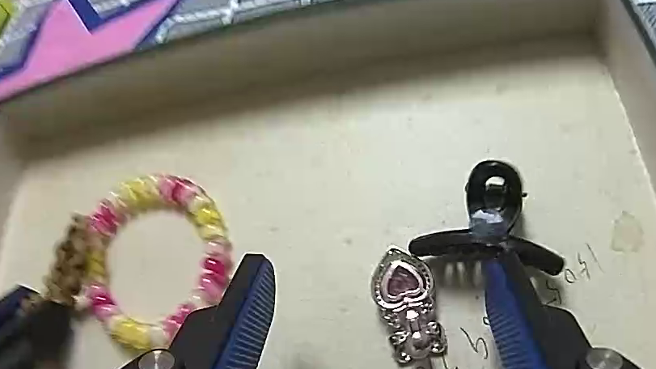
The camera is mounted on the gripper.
[request] Could you estimate how far the silver charm is from the camera?
[reply] 14.0 centimeters from the camera.
[request] The silver charm width?
[reply] Approximately 1.6 centimeters.
